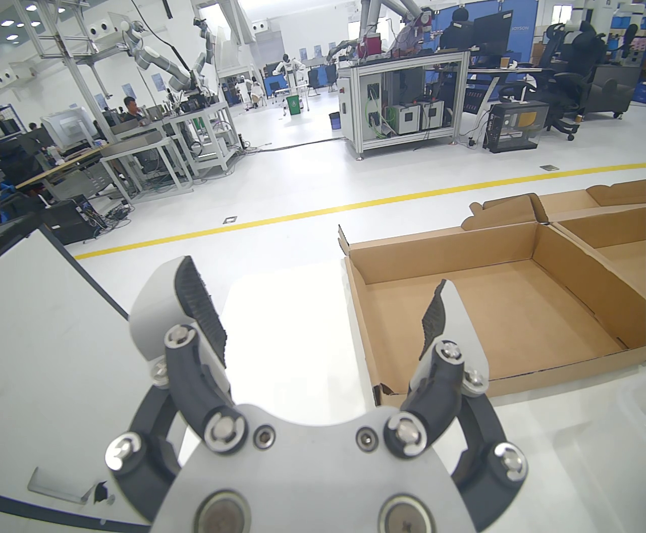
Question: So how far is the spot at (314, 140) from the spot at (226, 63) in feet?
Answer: 6.7 ft

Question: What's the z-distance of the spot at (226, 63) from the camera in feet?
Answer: 13.0 ft

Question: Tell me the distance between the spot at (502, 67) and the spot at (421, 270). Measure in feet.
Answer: 10.4 ft

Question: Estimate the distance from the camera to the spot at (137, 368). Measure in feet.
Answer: 1.8 ft

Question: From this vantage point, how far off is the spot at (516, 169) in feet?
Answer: 6.9 ft

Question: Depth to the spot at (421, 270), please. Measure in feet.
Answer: 1.3 ft

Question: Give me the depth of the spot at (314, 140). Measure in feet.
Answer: 13.0 ft

